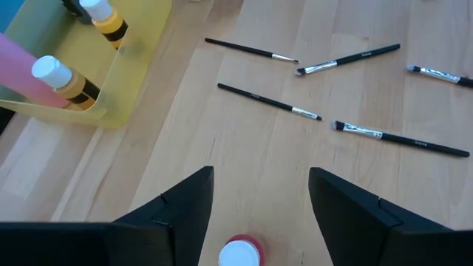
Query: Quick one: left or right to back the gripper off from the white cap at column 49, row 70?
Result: right
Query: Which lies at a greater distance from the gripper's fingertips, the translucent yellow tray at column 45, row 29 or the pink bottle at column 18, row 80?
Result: the translucent yellow tray
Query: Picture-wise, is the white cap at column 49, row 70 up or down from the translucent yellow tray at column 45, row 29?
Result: down
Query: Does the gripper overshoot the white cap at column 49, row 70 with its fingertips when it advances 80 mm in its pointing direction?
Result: no
